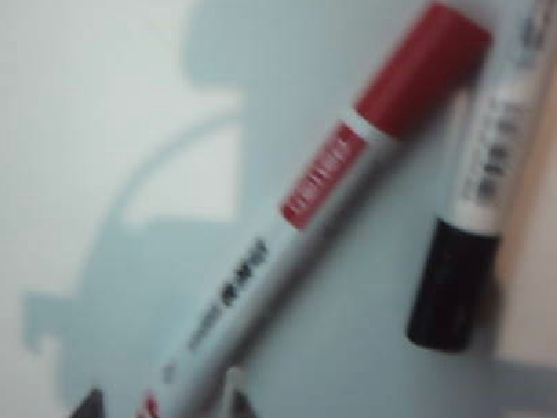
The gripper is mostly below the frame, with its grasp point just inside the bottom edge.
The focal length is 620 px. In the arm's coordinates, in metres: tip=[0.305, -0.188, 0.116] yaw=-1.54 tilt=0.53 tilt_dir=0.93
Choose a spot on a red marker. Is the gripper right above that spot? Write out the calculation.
Red marker: pixel (319, 211)
Going straight down, the gripper lands at: (312, 264)
Error right in the picture ≈ 0.002 m
Error up in the picture ≈ 0.015 m
Picture right, in the arm's axes = (cos(yaw), sin(yaw)) = (cos(-1.54), sin(-1.54)) = (0.031, -1.000)
Picture up, in the arm's axes = (-sin(yaw), cos(yaw)) = (1.000, 0.031)
Move = error right × picture right + error up × picture up = 0.002 × (0.031, -1.000) + 0.015 × (1.000, 0.031) = (0.015, -0.002) m
Target = tip + move = (0.305, -0.188) + (0.015, -0.002) = (0.320, -0.190) m
Distance to move = √(0.015² + (-0.002)²) = 0.015 m
Lined up (within 0.02 m)? 0.015 < 0.02, so yes
